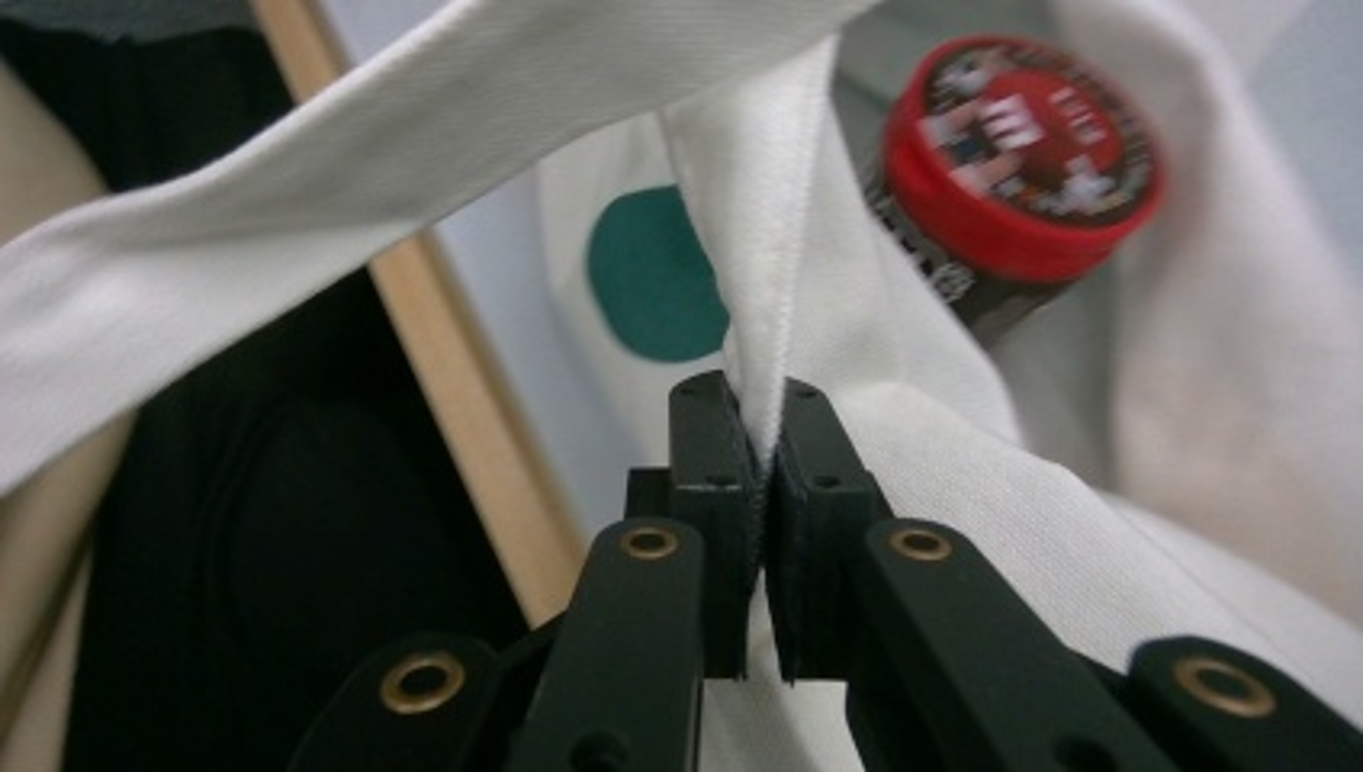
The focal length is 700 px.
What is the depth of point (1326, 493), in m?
0.151
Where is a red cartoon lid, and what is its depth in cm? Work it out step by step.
Pixel: (1023, 178)
Edges: (923, 63), (1109, 250)
Apparent size = √((1109 − 923)² + (250 − 63)²) = 264 px
Actual size ≈ 6.1 cm
Depth = focal length × actual size / apparent size = 700 × 6.1 / 264 = 16.2 cm
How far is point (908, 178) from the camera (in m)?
0.161
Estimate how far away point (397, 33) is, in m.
0.245
